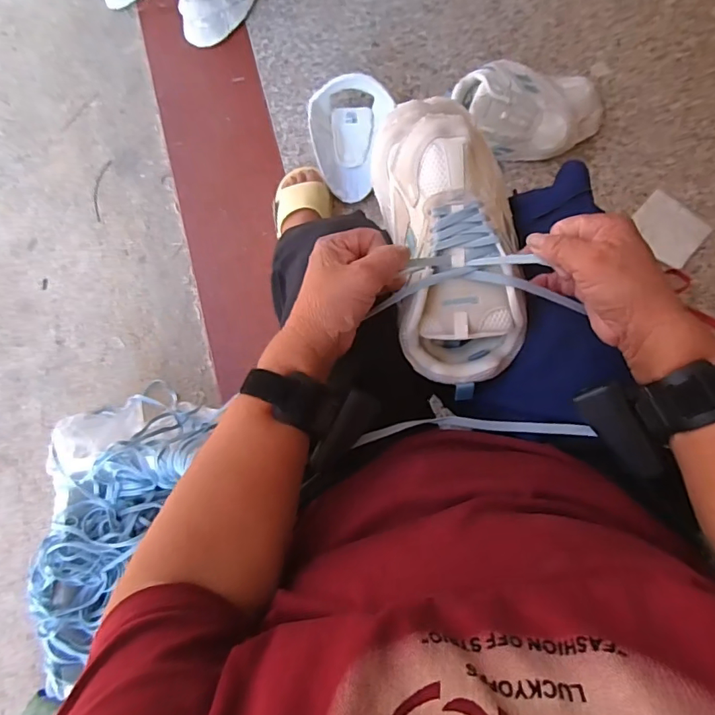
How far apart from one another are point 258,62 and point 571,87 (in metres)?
0.590

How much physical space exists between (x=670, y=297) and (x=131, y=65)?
108.3cm

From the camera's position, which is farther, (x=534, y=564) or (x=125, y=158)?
(x=125, y=158)

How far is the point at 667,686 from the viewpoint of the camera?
186 mm

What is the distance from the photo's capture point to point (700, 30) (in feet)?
2.973

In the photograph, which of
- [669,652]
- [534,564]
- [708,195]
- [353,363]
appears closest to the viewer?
[669,652]

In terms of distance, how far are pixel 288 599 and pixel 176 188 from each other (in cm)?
87.1

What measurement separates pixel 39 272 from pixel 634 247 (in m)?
1.080

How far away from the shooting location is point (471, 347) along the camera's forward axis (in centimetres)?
45.2

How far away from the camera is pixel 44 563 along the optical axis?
0.711 meters

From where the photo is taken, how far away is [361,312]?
0.355m

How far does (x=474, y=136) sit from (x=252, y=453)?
32.6 centimetres

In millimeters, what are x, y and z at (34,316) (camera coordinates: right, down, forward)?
(-657, -83, 988)

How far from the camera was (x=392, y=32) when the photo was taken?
0.968 meters

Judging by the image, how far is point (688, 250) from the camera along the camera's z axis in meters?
0.839

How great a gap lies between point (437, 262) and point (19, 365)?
95.0 centimetres

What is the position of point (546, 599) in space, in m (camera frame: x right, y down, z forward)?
(0.093, 0.119, 0.238)

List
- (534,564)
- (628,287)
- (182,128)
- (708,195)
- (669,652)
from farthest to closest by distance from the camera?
1. (182,128)
2. (708,195)
3. (628,287)
4. (534,564)
5. (669,652)

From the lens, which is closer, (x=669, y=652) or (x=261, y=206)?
(x=669, y=652)

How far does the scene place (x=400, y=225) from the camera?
44.8 cm

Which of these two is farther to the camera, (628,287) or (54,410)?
(54,410)

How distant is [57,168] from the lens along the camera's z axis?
39.88 inches

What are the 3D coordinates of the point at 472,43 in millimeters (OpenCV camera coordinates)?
(223, -606, 937)
